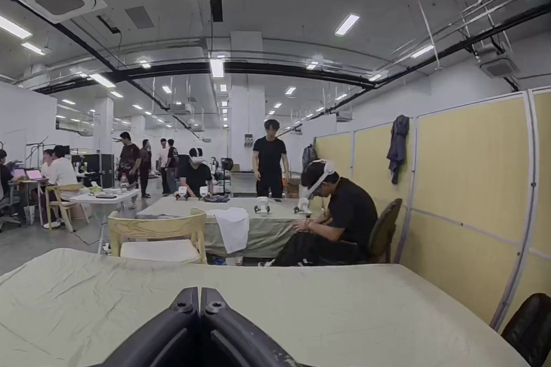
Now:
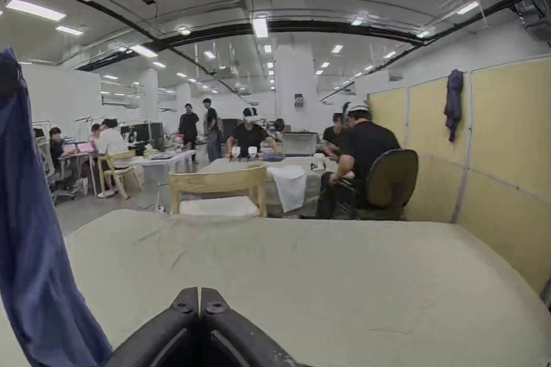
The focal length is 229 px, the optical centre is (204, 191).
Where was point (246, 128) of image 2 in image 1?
[193, 167]
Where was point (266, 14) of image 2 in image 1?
[224, 54]
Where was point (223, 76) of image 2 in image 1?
[177, 111]
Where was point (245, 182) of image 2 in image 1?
[182, 230]
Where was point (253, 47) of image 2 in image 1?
[209, 85]
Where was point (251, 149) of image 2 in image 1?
[201, 188]
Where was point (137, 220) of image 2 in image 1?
[78, 261]
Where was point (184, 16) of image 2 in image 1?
[145, 49]
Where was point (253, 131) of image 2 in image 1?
[200, 170]
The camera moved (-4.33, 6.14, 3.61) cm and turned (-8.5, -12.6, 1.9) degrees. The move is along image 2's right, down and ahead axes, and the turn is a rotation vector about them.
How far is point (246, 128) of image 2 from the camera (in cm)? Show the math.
Same point in image 1: (193, 167)
Lens distortion: small
With the camera's turn undone = (193, 167) rotated by (8.5, 12.6, -1.9) degrees = (243, 131)
Disparity in x = 243 - 246 = -3 px, too small to triangulate
Depth by eye ≈ 310.5 cm
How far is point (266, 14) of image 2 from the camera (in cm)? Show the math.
Same point in image 1: (224, 54)
Lens distortion: too large to triangulate
Depth by eye ≈ 510.9 cm
